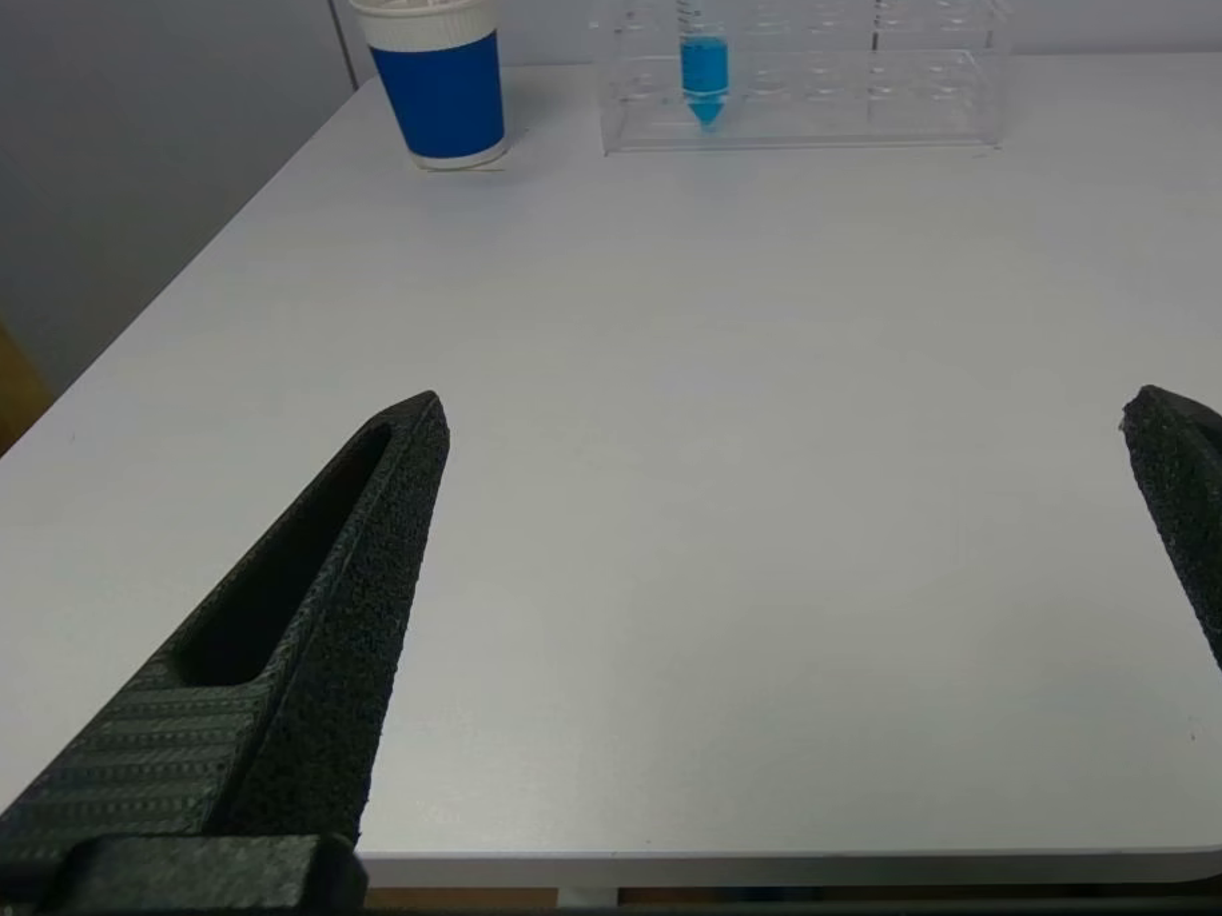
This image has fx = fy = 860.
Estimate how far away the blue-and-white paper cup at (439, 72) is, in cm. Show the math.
Actual span ≈ 6.5 cm
Edge pixels: (380, 77), (499, 67)
Apparent span = √((499 − 380)² + (77 − 67)²) = 119 px
Depth = focal length × actual span ÷ apparent span = 860 × 6.5 ÷ 119 = 47.0 cm
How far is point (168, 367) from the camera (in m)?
0.36
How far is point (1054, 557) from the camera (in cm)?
27.2
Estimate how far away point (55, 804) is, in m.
0.06
